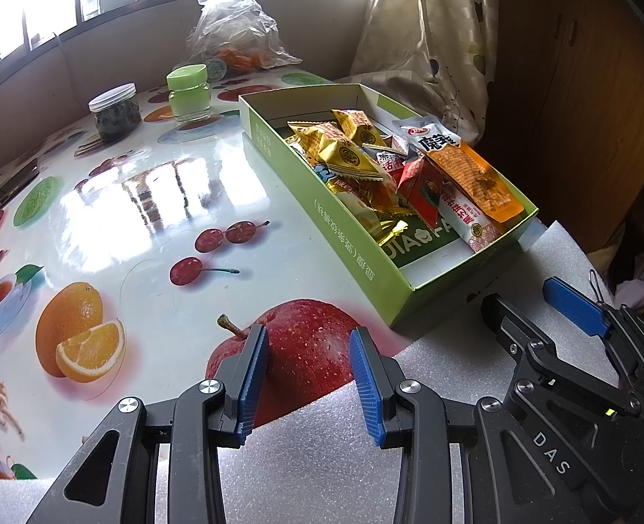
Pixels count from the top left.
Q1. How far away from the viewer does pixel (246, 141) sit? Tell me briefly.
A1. Looks like 24 cm.

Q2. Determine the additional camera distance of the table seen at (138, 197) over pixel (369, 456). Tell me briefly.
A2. About 9 cm further away.

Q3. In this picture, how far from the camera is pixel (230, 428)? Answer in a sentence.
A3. The camera is 6 cm from pixel (230, 428).

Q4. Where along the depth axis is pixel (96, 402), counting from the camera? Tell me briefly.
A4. Estimated at 9 cm.

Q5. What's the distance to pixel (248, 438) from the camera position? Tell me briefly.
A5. Depth: 9 cm.

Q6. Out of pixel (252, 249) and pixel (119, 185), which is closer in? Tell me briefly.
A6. Pixel (252, 249), I think.

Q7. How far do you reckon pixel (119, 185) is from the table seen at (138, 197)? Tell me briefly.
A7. About 4 cm, straight-line.

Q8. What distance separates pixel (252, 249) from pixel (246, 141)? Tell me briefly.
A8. Straight line: 14 cm.

